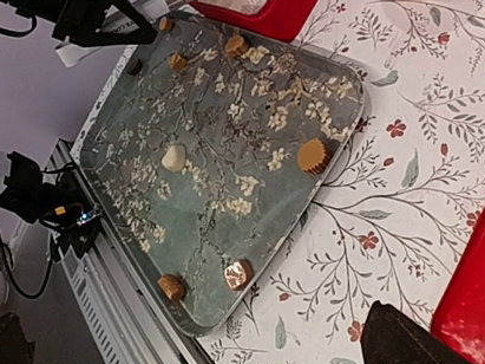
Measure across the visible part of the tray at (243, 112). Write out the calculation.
True span ≈ 31.0 cm
Edge pixels: (136, 269), (274, 41)
Span in the image = √((274 − 136)² + (269 − 41)²) = 267 px
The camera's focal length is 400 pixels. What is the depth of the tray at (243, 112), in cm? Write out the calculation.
Depth = focal length × true span / span in the image = 400 × 31.0 / 267 = 46.4 cm
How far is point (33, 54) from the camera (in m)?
0.729
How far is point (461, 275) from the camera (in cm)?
22.1
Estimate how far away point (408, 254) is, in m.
0.264
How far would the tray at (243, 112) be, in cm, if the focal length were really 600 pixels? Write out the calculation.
Depth = focal length × true span / span in the image = 600 × 31.0 / 267 = 69.7 cm
